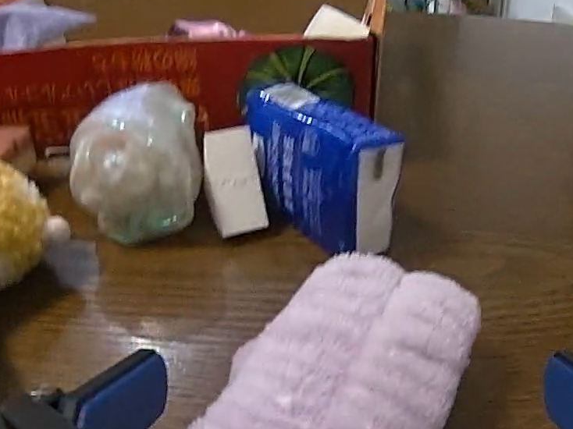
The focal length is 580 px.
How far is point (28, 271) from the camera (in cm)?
20.8
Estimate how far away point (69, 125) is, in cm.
29.5
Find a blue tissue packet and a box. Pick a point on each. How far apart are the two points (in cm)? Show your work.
Blue tissue packet: pixel (332, 164), depth ~ 21.7 cm
Box: pixel (45, 90), depth ~ 28.1 cm
Difference across the image ~ 16.9 cm
Depth difference = 28.1 - 21.7 = 6.4 cm
Distance = sqrt(difference across the image**2 + depth difference**2) = sqrt(16.9**2 + 6.4**2) = 18.1 cm
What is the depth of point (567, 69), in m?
0.458
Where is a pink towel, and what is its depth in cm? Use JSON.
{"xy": [332, 411], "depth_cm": 13.7}
